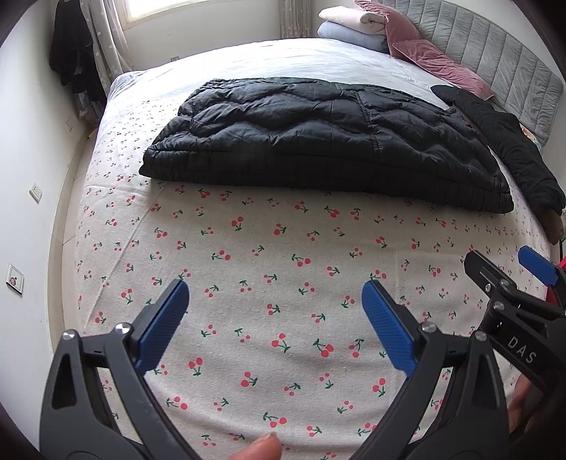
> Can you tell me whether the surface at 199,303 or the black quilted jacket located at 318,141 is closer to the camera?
surface at 199,303
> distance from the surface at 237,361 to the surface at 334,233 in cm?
16.2
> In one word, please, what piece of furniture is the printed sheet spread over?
Bed
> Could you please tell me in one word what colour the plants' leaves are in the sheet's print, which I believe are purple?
Green
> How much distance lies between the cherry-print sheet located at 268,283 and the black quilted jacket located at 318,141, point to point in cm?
15.4
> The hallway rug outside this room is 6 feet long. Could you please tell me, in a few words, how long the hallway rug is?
6 feet long
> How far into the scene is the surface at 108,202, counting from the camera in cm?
25.0
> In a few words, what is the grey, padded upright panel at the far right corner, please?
A quilted headboard
